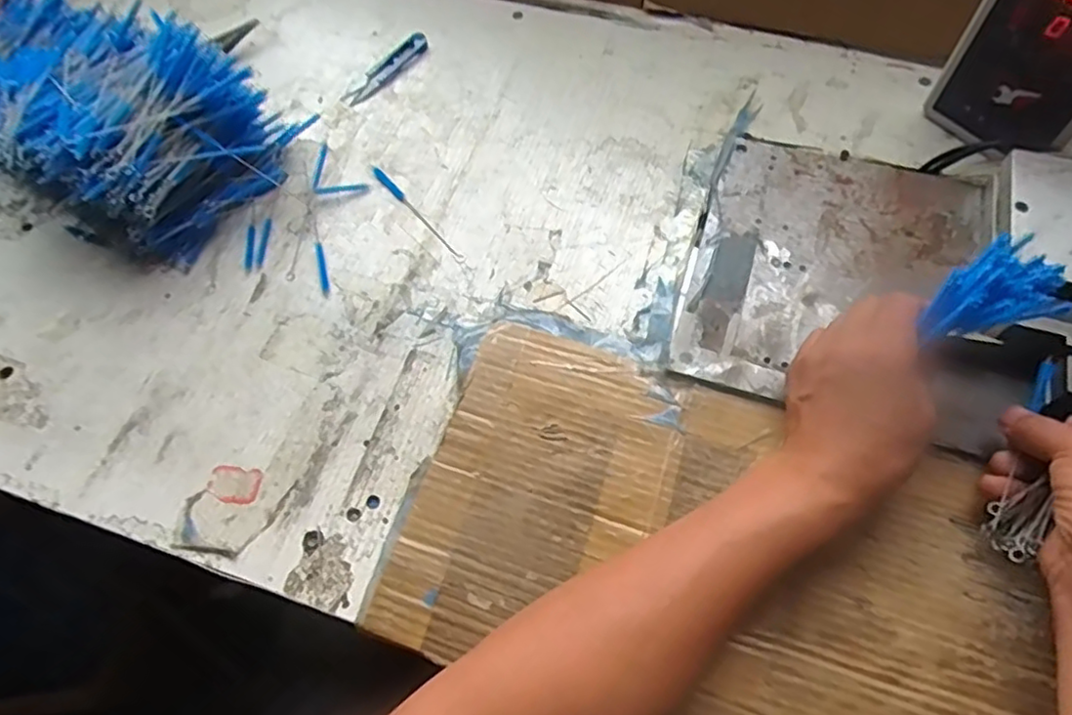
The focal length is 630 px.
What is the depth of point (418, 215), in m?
0.52
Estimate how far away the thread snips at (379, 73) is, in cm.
60.3
